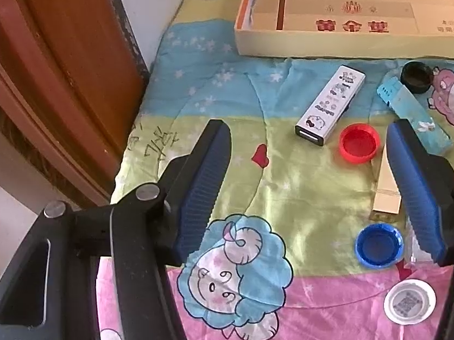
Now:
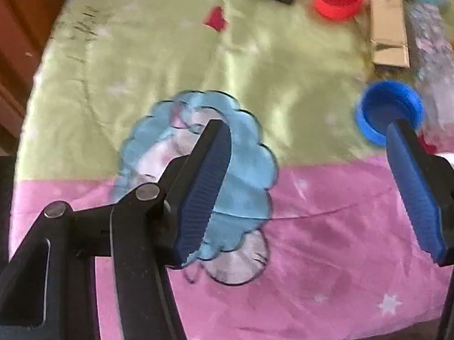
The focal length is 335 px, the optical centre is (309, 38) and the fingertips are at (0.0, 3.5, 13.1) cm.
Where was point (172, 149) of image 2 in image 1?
[223, 256]
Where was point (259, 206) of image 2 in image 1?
[277, 298]
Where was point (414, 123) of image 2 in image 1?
[395, 256]
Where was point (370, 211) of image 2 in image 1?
[351, 311]
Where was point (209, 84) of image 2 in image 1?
[252, 210]
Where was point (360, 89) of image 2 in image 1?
[362, 224]
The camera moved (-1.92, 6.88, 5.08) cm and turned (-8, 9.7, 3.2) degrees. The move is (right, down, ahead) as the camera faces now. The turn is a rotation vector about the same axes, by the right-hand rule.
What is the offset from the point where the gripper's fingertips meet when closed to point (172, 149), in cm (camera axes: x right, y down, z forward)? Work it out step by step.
Match in image 1: (223, 256)
Lens distortion: too large to triangulate
Depth by eye: about 13.2 cm
Right of the camera: about -6.0 cm
Down from the camera: about 4.9 cm
Offset = (right, down, depth) - fingertips = (-6.0, 4.9, 13.2) - (0.0, 3.5, 13.1) = (-6.0, 1.4, 0.1) cm
Between the fingers? no
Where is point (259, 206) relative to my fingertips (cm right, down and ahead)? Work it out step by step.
Match in image 1: (277, 298)
Lens distortion: too large to triangulate
Depth by eye: about 12.2 cm
Right of the camera: about -2.0 cm
Down from the camera: about 6.8 cm
Offset = (right, down, depth) - fingertips = (-2.0, 6.8, 12.2) - (0.0, 3.5, 13.1) = (-2.0, 3.3, -0.9) cm
Between the fingers? no
